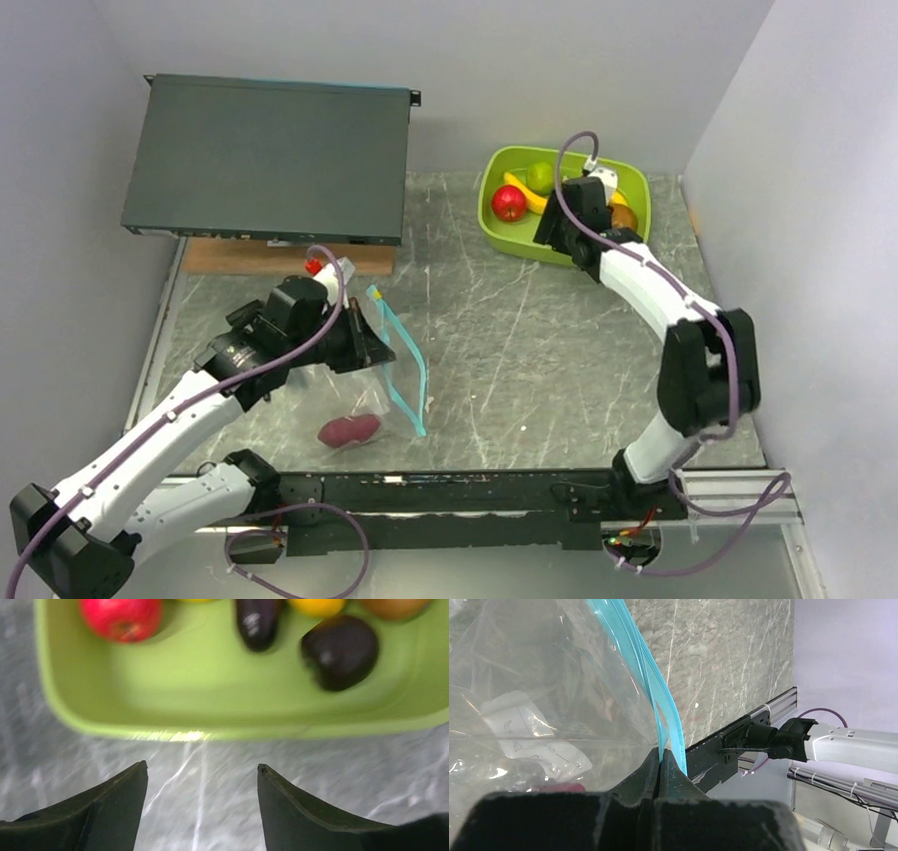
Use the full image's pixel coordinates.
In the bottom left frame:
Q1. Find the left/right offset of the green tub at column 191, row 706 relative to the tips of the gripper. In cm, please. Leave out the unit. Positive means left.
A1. 1.6

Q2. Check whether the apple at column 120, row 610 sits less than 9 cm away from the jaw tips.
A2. no

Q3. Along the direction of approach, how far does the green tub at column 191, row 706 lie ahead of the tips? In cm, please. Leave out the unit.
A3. 12.8

